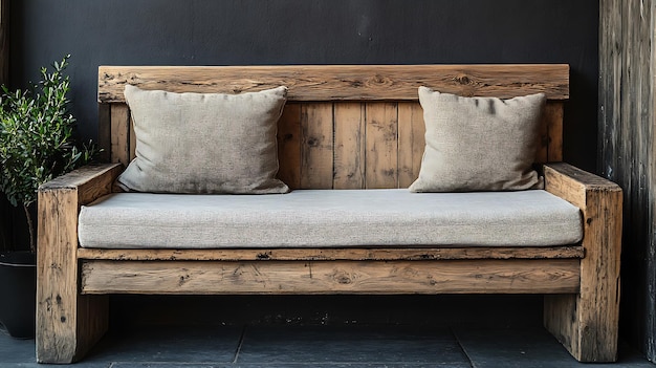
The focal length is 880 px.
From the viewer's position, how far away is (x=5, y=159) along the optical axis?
3.31 m

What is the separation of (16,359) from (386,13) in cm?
199

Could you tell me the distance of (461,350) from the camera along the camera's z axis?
330 centimetres

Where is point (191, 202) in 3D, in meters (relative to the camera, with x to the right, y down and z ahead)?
(-0.49, 0.07, 3.16)

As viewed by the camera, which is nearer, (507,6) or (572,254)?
(572,254)

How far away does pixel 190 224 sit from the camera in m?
2.96

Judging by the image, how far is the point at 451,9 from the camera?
371 cm

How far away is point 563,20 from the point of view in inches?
147

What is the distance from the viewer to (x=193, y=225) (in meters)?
2.96

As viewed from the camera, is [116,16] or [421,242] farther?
[116,16]

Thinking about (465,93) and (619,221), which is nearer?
(619,221)

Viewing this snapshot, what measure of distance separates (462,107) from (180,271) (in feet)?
4.21

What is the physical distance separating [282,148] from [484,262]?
1.08 m

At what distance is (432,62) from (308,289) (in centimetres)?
123

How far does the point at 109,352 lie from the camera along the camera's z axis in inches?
127

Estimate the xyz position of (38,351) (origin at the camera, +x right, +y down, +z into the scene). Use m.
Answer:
(-1.00, 0.58, 3.04)

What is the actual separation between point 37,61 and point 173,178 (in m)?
0.87

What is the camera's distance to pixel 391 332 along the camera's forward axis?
11.7ft

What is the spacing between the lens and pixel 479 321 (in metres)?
3.72

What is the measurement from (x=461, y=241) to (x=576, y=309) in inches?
19.7

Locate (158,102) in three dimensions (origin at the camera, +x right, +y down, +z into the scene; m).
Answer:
(-0.66, -0.32, 3.46)
